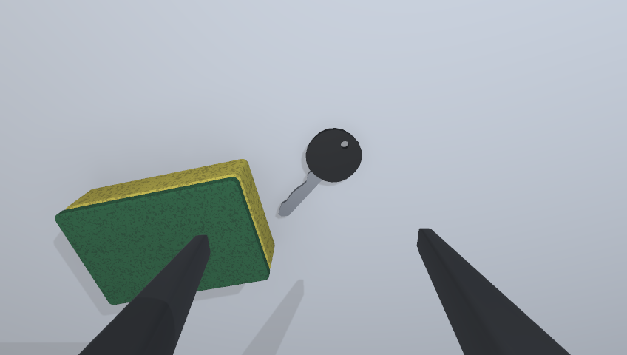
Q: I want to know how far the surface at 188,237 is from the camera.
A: around 152 millimeters
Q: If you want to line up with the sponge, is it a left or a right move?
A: left
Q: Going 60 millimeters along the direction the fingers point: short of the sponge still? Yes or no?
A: no
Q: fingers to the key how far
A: around 58 millimeters
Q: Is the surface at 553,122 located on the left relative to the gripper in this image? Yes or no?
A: no
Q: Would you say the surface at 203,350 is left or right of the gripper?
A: left
